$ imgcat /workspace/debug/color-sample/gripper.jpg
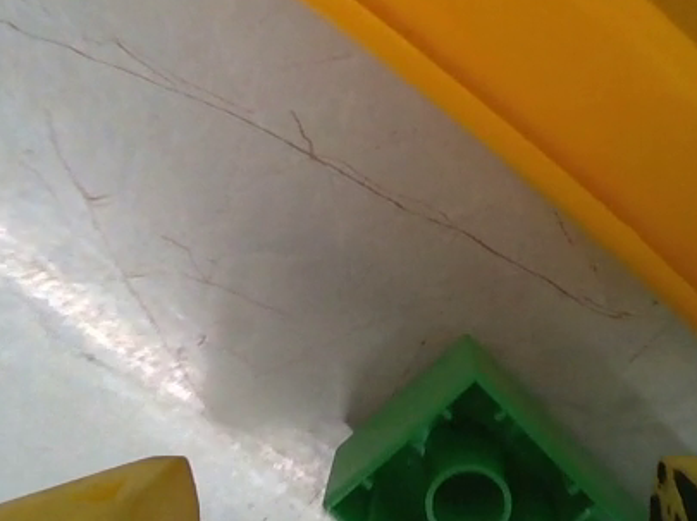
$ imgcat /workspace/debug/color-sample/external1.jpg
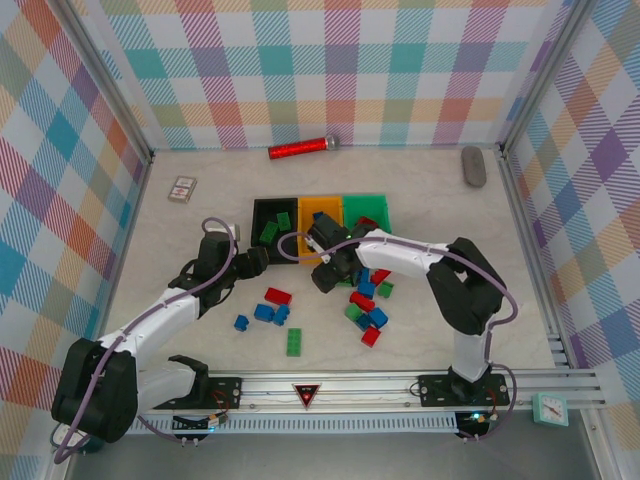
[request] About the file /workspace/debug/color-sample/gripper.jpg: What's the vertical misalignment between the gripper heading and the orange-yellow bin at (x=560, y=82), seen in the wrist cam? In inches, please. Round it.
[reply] 2 in up
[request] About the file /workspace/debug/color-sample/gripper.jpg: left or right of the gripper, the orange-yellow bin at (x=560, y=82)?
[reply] right
